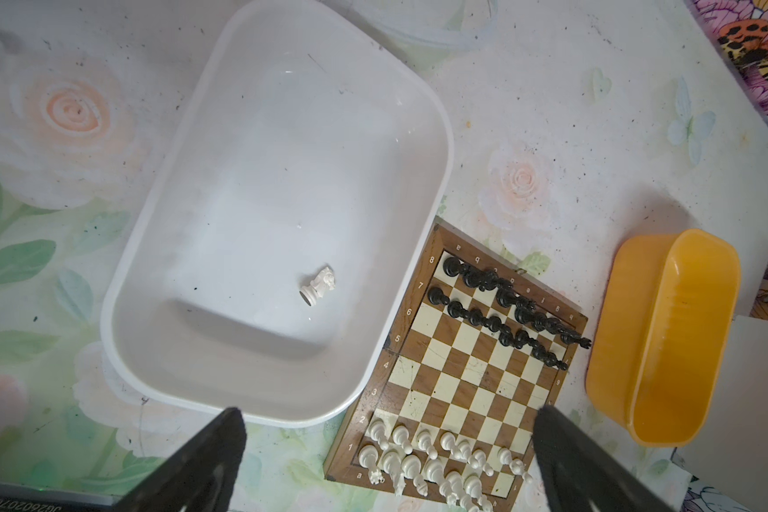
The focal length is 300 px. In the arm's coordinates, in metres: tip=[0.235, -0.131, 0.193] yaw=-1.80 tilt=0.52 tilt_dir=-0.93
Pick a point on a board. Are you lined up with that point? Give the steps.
Board: at (464, 363)
Going straight down, the gripper lands at: (315, 303)
Gap right in the picture ≈ 0.147 m
Gap up in the picture ≈ -0.070 m
Picture right, in the arm's axes = (cos(yaw), sin(yaw)) = (cos(-1.80), sin(-1.80)) = (-0.227, -0.974)
Picture up, in the arm's axes = (-sin(yaw), cos(yaw)) = (0.974, -0.227)
Move = gap right · picture right + gap up · picture up = 0.147 · (-0.227, -0.974) + (-0.070) · (0.974, -0.227) = (-0.102, -0.127) m
Target = tip + move = (0.235, -0.131) + (-0.102, -0.127) = (0.133, -0.258) m
Length of the move = √((-0.102)² + (-0.127)²) = 0.163 m
Lined up (within 0.02 m)? 0.163 ≥ 0.02, so no
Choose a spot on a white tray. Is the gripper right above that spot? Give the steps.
White tray: at (252, 184)
Going straight down, the gripper lands at: (315, 303)
Gap right in the picture ≈ -0.047 m
Gap up in the picture ≈ 0.093 m
Picture right, in the arm's axes = (cos(yaw), sin(yaw)) = (cos(-1.80), sin(-1.80)) = (-0.227, -0.974)
Picture up, in the arm's axes = (-sin(yaw), cos(yaw)) = (0.974, -0.227)
Move = gap right · picture right + gap up · picture up = -0.047 · (-0.227, -0.974) + 0.093 · (0.974, -0.227) = (0.101, 0.025) m
Target = tip + move = (0.235, -0.131) + (0.101, 0.025) = (0.336, -0.106) m
Length of the move = √(0.101² + 0.025²) = 0.104 m
Lined up (within 0.02 m)? 0.104 ≥ 0.02, so no
